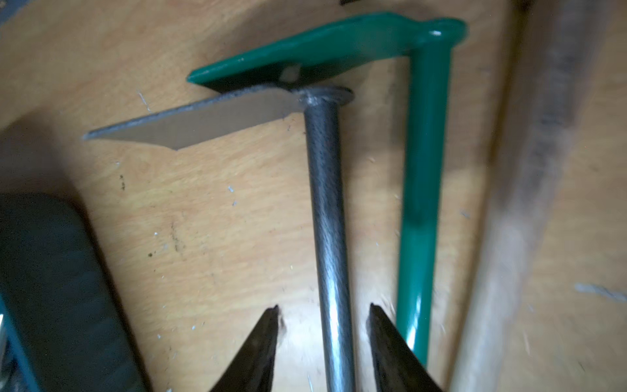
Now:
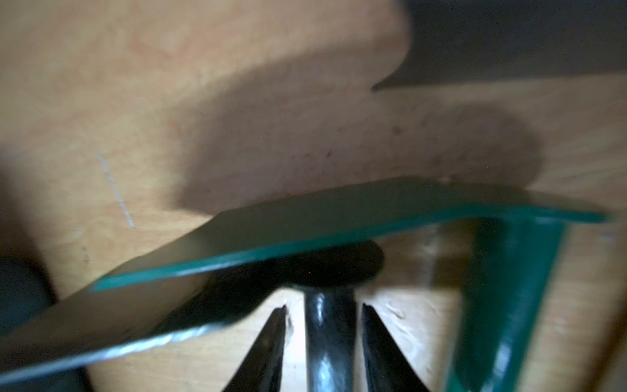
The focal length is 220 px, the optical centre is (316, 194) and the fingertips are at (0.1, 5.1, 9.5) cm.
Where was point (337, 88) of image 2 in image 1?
[318, 7]
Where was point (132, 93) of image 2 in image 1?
[169, 37]
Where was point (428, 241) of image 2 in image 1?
[386, 101]
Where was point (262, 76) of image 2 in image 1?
[267, 8]
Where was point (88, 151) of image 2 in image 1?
[129, 90]
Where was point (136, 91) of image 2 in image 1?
[172, 35]
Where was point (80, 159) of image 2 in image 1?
[122, 98]
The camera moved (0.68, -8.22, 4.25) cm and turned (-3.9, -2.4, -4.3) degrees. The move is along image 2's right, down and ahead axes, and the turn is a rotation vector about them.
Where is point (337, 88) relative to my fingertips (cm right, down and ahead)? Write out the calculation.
In image 1: (318, 7)
Lens distortion: small, but non-square pixels can throw off triangulation
Estimated depth ~ 9.5 cm
Right of the camera ~ 0.9 cm
Down from the camera ~ -4.3 cm
Offset = (right, down, depth) - fingertips = (0.9, -4.3, 9.5) - (0.1, 5.1, 9.5) = (0.8, -9.4, 0.0) cm
Between the fingers? no
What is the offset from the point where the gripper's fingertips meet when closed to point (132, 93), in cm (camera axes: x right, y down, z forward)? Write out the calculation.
In image 1: (169, 37)
Lens distortion: small, but non-square pixels can throw off triangulation
Estimated depth ~ 13.0 cm
Right of the camera ~ -11.0 cm
Down from the camera ~ -5.6 cm
Offset = (right, down, depth) - fingertips = (-11.0, -5.6, 13.0) - (0.1, 5.1, 9.5) = (-11.1, -10.7, 3.5) cm
Between the fingers? no
